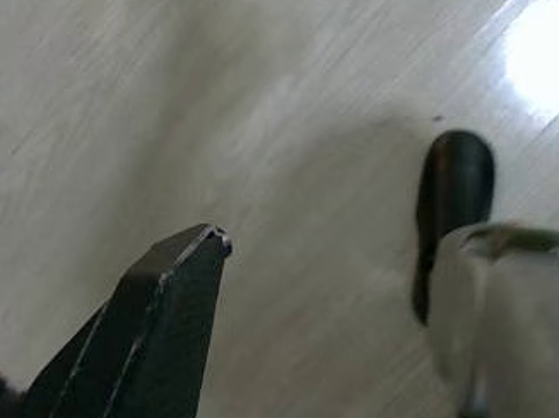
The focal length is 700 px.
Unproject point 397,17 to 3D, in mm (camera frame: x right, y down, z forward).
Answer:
(110, -180, 633)

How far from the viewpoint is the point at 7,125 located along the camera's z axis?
722mm

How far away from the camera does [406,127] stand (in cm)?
65.5

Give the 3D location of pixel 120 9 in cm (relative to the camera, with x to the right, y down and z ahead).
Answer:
(-15.0, -19.2, 67.7)

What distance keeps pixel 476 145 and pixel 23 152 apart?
443mm

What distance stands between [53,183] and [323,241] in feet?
0.90

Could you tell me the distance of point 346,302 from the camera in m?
0.71

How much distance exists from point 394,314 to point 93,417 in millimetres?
655

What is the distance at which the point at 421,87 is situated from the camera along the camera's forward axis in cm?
64.4

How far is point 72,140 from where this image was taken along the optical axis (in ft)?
2.34

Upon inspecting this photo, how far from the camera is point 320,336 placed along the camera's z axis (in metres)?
0.73

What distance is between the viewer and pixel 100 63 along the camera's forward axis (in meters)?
0.69

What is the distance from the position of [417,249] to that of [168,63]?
303 mm

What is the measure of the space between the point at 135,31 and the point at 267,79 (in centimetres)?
13.4

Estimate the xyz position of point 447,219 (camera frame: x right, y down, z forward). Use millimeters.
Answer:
(156, 10, 642)

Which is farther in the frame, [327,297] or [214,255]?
[327,297]

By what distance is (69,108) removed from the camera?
0.71 m

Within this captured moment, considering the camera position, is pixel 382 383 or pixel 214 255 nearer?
pixel 214 255

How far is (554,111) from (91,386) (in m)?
0.63

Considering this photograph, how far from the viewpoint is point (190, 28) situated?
0.67 metres
